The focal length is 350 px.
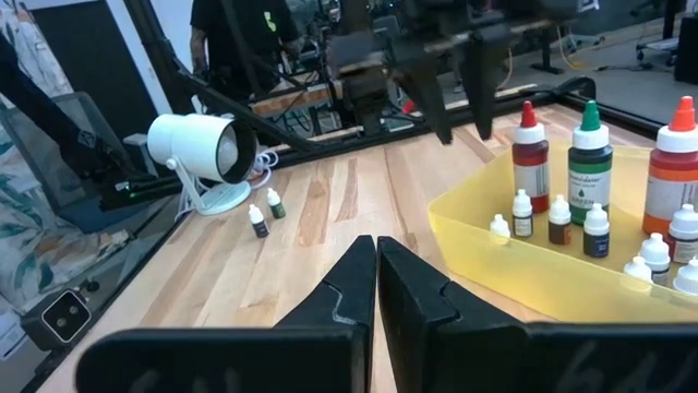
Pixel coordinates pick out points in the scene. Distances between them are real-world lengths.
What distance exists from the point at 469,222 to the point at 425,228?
0.215ft

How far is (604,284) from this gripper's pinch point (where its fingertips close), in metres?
0.185

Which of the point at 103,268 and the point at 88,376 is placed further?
the point at 103,268

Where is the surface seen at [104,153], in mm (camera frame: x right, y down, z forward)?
(-525, -90, 760)

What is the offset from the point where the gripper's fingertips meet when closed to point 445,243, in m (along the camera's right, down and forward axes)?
(0.079, 0.026, 0.215)

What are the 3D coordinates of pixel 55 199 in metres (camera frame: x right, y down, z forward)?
(-1.676, 0.025, 2.014)

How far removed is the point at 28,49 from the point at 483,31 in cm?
328.7

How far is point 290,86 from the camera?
1.834 meters

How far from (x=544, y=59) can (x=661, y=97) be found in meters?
1.877

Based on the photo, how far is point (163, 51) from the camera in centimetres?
65.5

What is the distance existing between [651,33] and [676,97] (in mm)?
2118

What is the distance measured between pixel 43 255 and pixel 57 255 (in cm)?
9.6

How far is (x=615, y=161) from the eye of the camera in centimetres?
34.4

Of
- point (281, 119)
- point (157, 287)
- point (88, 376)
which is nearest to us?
point (88, 376)

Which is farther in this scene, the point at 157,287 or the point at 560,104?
the point at 560,104

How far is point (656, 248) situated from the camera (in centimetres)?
24.6

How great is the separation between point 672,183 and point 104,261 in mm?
2937

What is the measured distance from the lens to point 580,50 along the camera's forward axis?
4.435 m

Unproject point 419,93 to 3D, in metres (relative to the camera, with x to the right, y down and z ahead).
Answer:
(0.055, -0.077, 0.268)

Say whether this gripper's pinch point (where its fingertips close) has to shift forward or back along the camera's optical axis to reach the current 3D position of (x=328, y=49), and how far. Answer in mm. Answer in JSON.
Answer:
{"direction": "forward", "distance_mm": 148}

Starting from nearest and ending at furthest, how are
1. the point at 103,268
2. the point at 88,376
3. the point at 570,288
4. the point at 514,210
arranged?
the point at 88,376
the point at 570,288
the point at 514,210
the point at 103,268

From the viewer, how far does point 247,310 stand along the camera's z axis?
14.44 inches

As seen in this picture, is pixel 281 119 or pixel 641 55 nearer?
pixel 281 119

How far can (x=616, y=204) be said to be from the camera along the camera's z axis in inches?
14.18

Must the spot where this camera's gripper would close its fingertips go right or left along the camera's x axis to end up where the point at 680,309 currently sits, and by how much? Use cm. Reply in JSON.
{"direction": "right", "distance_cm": 17.0}

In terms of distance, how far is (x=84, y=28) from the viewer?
2.569 metres

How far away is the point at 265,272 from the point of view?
16.56 inches
